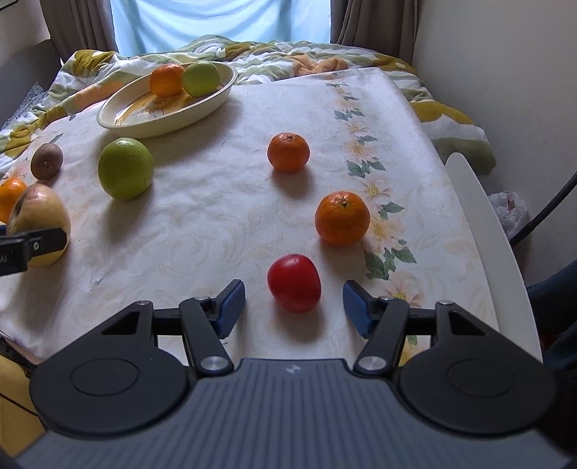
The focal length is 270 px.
Question: Reading this photo right to left, which comes first, the small green fruit at (201, 78) or the small red tomato at (293, 279)?
Answer: the small red tomato

Question: If you were moving the small green fruit at (201, 78) instead, would you move it left or right, as the camera sees it, to put it dead centre?
Answer: right

Question: First claim: the small red tomato at (293, 279) is closer to the camera than the small green fruit at (201, 78). Second claim: the small green fruit at (201, 78) is closer to the camera than the small red tomato at (293, 279). Which should be rejected, the second claim or the first claim?
Answer: the second claim

Question: Making a collage where they overlap and the real depth order is kept, which of the small green fruit at (201, 78) or the small red tomato at (293, 279) goes behind?
Answer: the small green fruit

